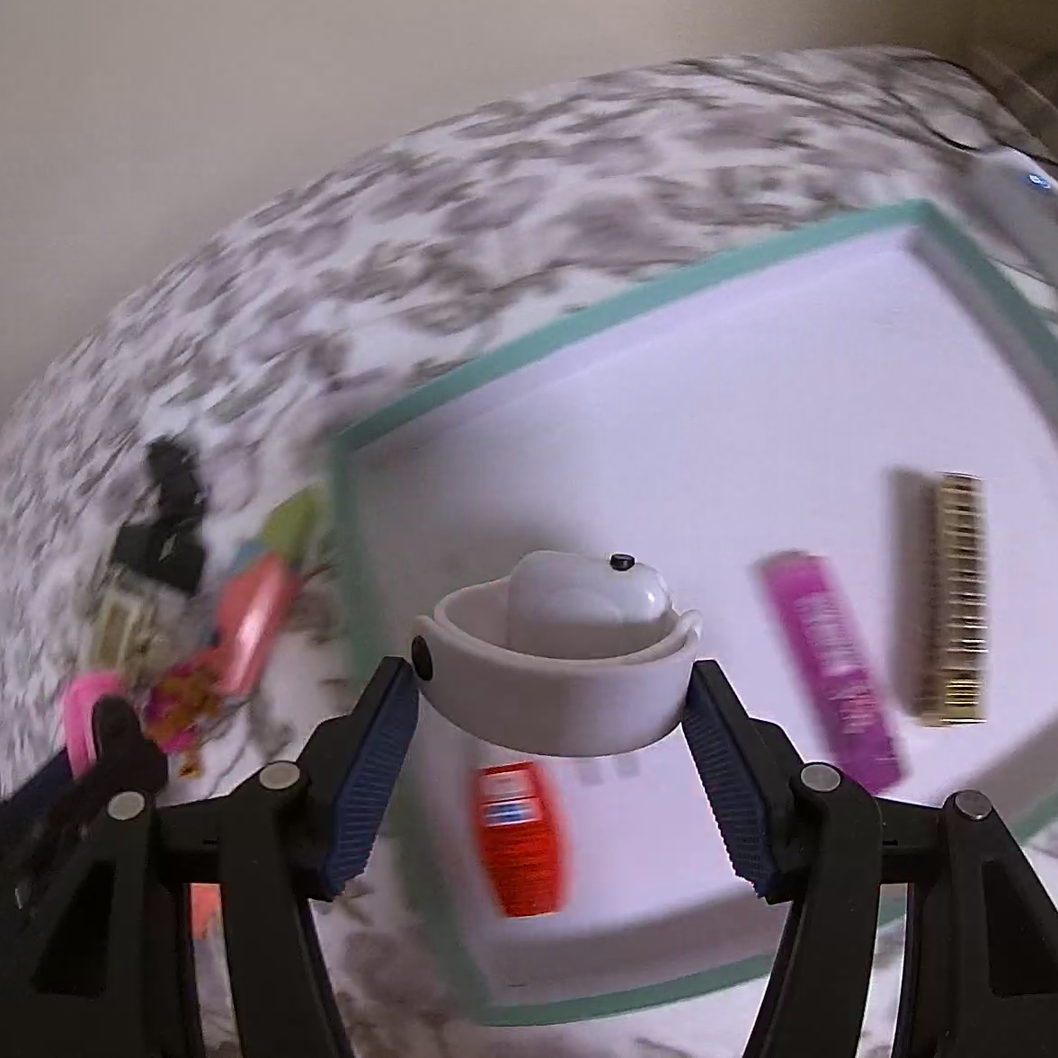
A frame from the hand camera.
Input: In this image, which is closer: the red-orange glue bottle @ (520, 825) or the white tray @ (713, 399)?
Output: the red-orange glue bottle
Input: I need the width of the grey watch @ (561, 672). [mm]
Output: 51 mm
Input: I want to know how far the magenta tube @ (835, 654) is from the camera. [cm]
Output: 14.7 cm
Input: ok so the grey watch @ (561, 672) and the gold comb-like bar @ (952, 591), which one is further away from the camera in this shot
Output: the gold comb-like bar
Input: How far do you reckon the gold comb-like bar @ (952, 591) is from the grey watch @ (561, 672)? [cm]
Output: 12.8 cm
